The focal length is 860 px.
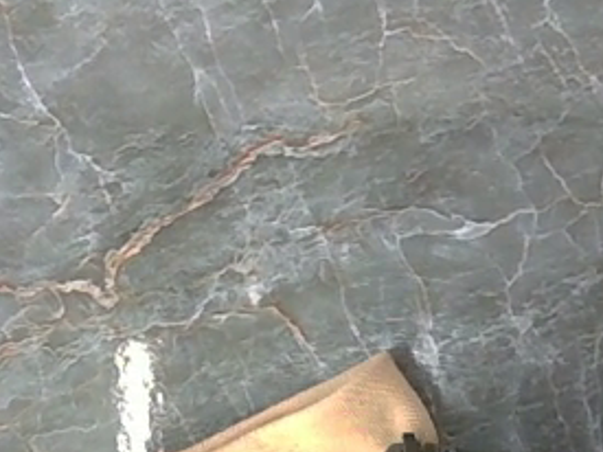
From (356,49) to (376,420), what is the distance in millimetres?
65

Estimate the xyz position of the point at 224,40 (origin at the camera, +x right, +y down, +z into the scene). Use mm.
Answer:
(-13, -33, 167)

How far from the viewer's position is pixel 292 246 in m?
0.161

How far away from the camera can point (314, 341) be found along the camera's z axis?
159 millimetres

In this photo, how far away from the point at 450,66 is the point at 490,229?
0.028 meters

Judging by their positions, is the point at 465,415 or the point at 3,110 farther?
the point at 3,110

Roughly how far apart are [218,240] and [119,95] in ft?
0.115

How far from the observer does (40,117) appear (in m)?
0.188

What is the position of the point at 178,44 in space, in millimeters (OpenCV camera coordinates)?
(-22, -33, 172)

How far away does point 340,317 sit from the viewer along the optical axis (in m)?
0.157

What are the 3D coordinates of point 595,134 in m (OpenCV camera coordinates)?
(0.047, -0.015, 0.135)

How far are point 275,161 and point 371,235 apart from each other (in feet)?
0.077

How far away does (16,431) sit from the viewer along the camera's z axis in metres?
0.194

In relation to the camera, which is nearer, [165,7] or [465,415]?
[465,415]

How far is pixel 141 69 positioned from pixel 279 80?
3.0cm

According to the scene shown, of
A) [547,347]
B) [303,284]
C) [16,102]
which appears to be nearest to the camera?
[547,347]

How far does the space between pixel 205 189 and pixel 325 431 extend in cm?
5.1

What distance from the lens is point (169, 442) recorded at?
17.5cm

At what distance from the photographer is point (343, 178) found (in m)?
0.156

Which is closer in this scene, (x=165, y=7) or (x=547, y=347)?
(x=547, y=347)

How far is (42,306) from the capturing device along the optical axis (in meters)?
0.189

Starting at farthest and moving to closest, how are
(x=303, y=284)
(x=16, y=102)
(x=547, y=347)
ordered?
(x=16, y=102)
(x=303, y=284)
(x=547, y=347)

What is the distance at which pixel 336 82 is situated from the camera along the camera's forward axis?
0.514 feet
